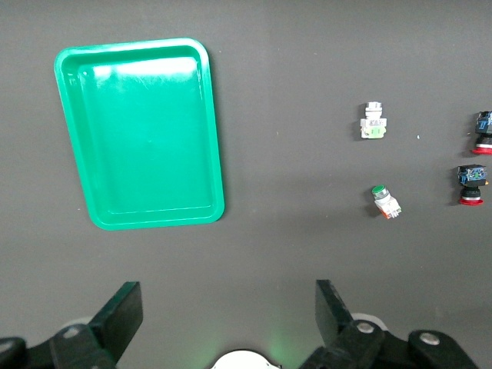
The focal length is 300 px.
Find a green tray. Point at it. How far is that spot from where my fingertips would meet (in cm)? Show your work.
Where the fingertips would meet: pixel (229, 300), depth ≈ 16.4 cm
Green tray: pixel (137, 99), depth ≈ 54.1 cm
Forward = object depth - fingertip depth = 54.1 - 16.4 = 37.7 cm
Right of the fingertips ≈ -19.2 cm
Down from the fingertips ≈ -22.3 cm
Straight-line distance = sqrt(forward^2 + right^2 + down^2) = sqrt(37.7^2 + (-19.2)^2 + (-22.3)^2) = 47.8 cm
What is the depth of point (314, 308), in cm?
66.6
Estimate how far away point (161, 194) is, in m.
0.591
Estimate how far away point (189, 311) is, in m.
0.669
